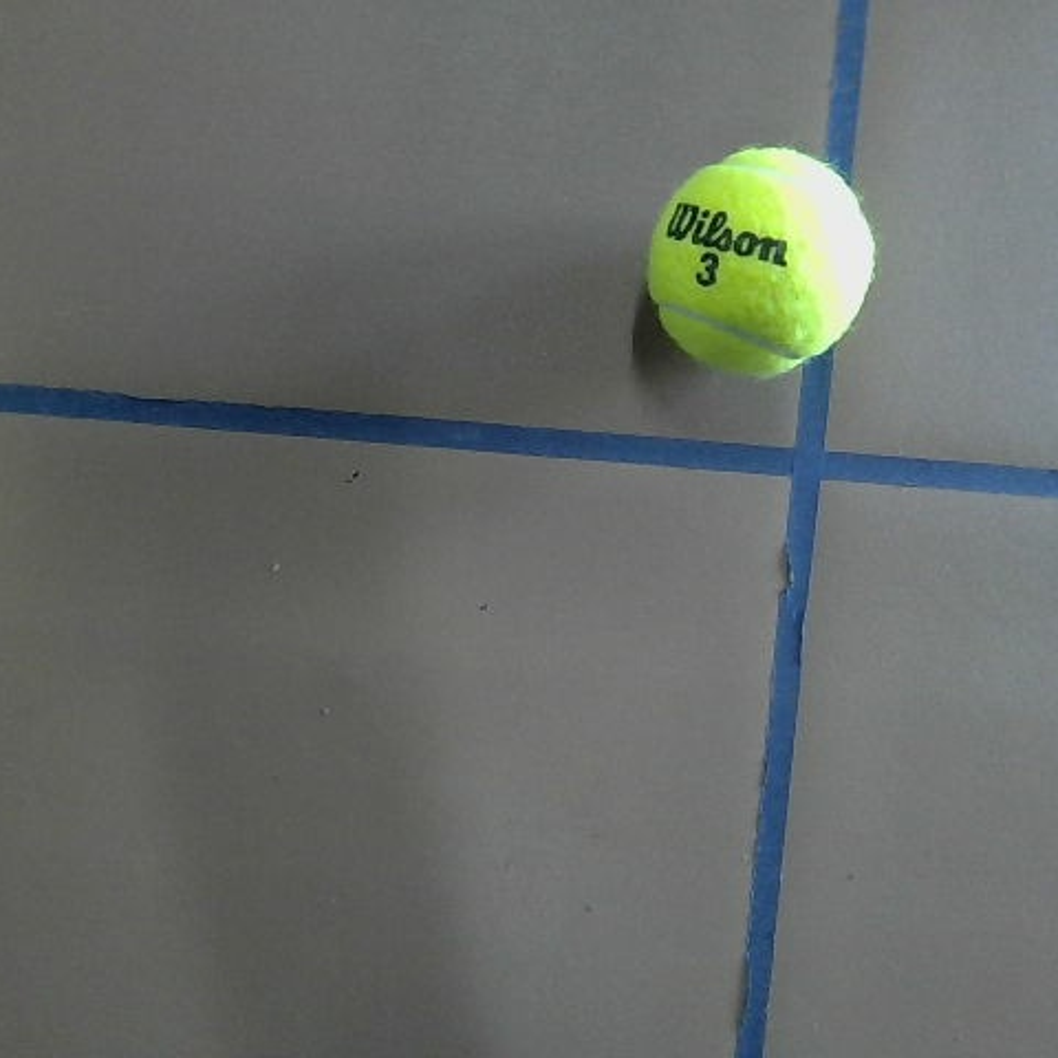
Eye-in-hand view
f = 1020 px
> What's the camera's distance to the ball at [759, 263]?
Somewhere near 29.1 cm.
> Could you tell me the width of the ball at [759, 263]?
That'd be about 6.5 cm.
